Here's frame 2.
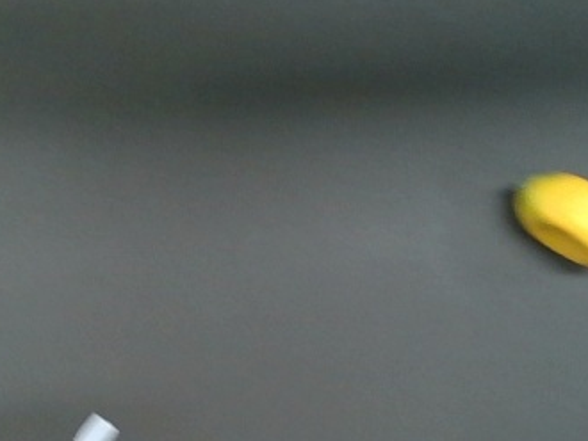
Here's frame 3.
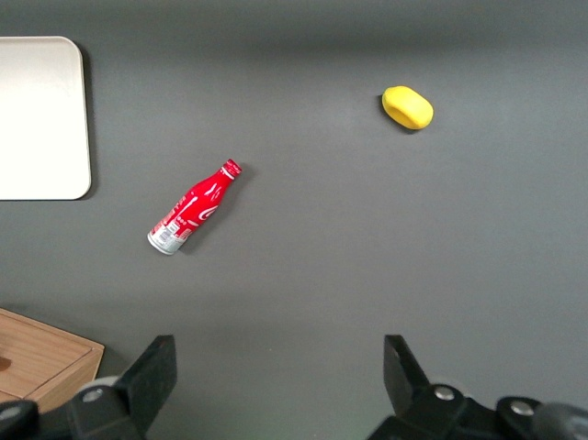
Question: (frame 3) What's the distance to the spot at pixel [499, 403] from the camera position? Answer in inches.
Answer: 3.6

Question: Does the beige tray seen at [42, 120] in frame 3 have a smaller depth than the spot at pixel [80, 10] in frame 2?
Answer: No

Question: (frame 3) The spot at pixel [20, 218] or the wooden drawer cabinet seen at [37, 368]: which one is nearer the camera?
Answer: wooden drawer cabinet seen at [37, 368]

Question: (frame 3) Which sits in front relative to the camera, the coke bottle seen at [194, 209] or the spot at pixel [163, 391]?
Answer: spot at pixel [163, 391]

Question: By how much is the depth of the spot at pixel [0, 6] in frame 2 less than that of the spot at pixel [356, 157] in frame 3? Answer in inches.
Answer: 4.0

